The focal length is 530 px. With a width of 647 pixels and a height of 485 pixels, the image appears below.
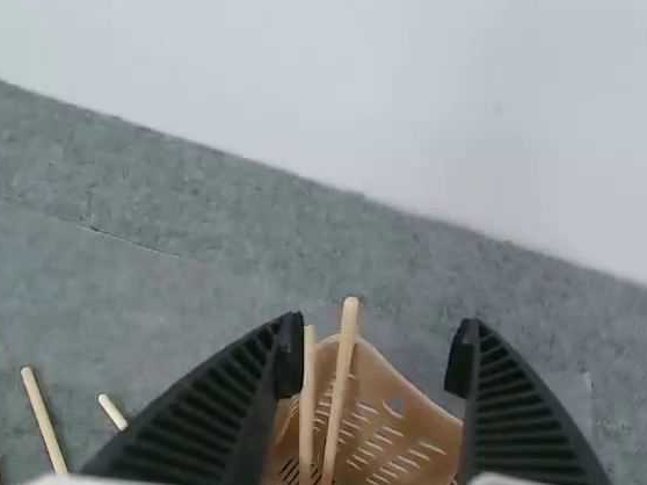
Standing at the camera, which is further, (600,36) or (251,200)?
(251,200)

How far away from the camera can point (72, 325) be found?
14.35 inches

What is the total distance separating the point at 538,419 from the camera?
91 mm

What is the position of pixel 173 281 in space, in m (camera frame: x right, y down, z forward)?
(-0.110, 0.028, 0.389)

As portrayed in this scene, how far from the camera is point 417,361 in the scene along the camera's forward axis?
387 millimetres

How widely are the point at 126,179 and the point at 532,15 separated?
0.319 m

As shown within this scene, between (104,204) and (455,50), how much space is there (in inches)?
11.19

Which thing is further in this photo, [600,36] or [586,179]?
[586,179]

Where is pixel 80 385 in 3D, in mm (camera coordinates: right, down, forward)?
(-155, 92, 344)

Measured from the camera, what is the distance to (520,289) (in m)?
0.428

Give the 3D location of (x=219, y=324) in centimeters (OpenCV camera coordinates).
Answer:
(-7.4, 5.8, 37.7)

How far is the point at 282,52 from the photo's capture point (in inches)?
14.78

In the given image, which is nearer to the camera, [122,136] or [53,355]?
[53,355]

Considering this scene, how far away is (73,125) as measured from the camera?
0.450 meters

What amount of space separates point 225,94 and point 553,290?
31.1 cm

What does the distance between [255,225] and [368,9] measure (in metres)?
0.184

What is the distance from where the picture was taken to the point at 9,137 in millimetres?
435

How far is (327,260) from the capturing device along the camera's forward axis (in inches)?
16.38

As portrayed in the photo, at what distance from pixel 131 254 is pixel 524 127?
30.1 centimetres

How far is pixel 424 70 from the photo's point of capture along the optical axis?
0.355 metres

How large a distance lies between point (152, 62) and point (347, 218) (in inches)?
7.81
